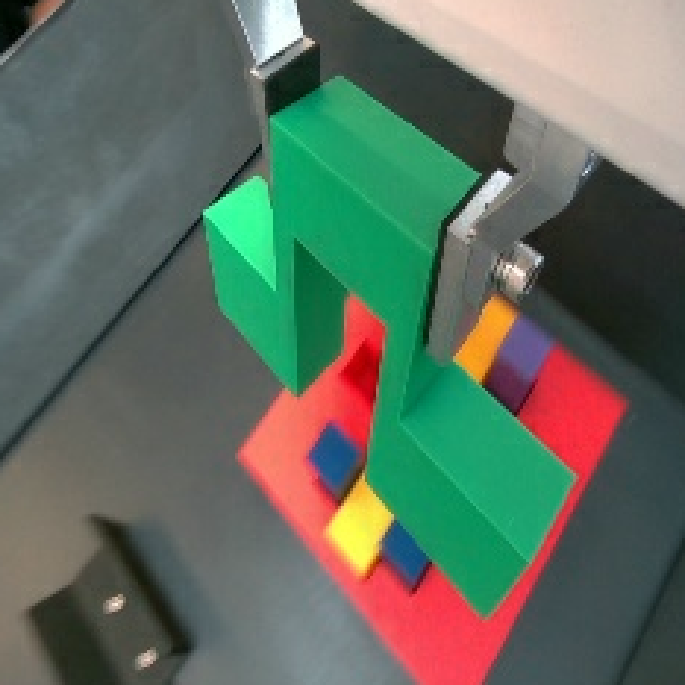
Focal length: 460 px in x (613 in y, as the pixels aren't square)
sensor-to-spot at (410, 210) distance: 11.9cm.
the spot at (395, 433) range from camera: 15.7cm.
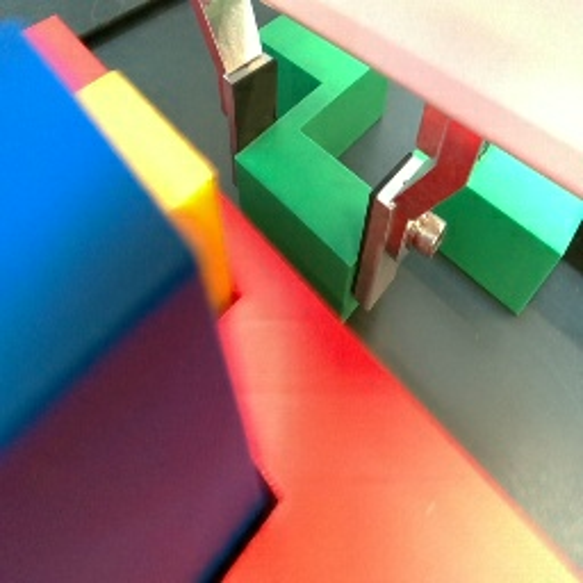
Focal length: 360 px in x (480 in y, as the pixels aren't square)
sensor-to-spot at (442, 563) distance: 6.2cm.
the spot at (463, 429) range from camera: 12.6cm.
